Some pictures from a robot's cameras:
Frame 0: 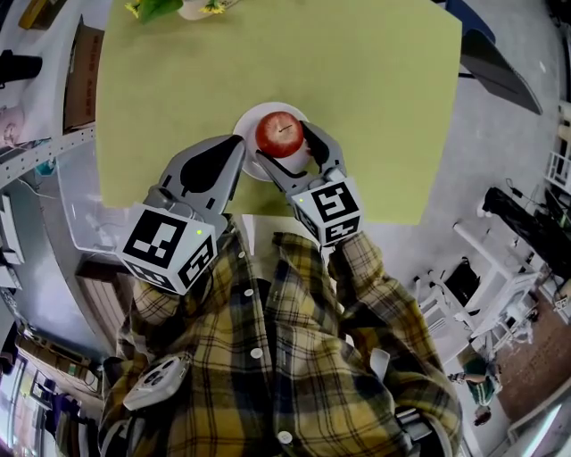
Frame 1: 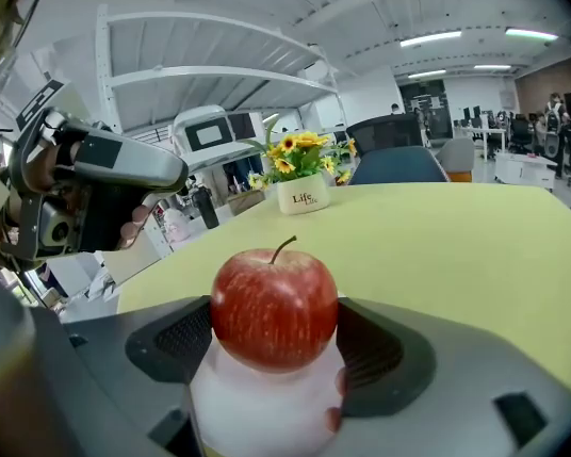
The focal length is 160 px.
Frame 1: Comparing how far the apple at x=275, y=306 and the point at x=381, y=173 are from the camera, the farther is the point at x=381, y=173.
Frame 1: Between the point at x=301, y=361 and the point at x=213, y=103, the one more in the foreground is the point at x=301, y=361.
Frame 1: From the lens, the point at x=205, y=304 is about 74 millimeters away.
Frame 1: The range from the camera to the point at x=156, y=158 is 82 millimeters.
